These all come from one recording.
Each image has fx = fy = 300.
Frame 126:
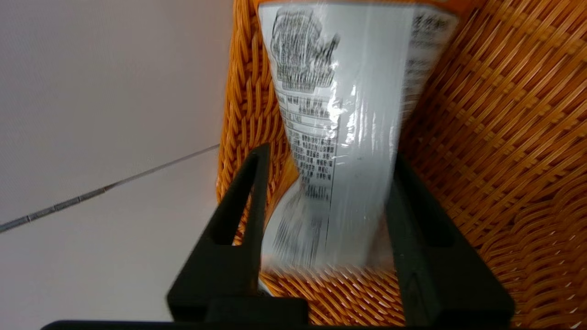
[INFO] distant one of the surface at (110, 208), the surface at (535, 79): surface at (110, 208)
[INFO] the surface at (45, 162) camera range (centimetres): 14.0
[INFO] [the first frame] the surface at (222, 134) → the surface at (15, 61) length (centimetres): 10.8
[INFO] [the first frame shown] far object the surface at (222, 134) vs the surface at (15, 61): surface at (222, 134)
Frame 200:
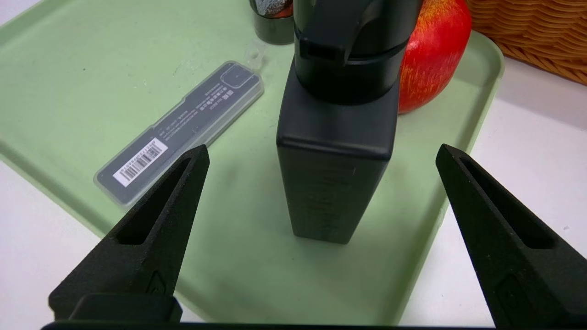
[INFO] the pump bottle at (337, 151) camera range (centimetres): 8.2
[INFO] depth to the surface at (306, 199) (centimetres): 11.6
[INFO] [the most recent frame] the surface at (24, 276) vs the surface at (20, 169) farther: surface at (20, 169)
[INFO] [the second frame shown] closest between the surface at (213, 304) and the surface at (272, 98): surface at (213, 304)
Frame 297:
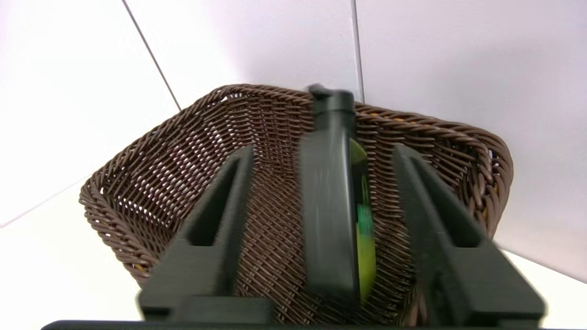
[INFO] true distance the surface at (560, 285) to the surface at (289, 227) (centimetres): 21.6
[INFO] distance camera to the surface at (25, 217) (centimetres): 42.5
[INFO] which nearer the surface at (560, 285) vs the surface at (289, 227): surface at (560, 285)
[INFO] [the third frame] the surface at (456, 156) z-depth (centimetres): 19.6
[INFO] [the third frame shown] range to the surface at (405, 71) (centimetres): 20.8
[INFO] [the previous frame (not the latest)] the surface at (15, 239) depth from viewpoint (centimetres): 18.0
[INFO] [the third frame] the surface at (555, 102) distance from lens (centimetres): 15.9
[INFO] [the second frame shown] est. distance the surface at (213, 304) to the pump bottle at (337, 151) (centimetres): 12.2
